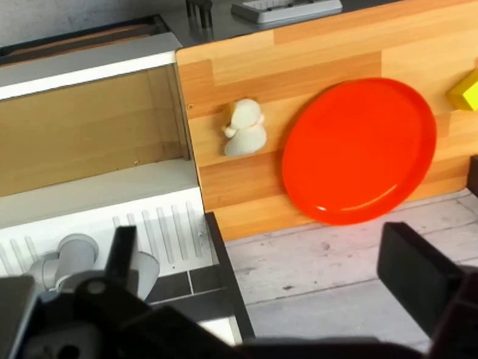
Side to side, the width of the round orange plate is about 7.5 inches.
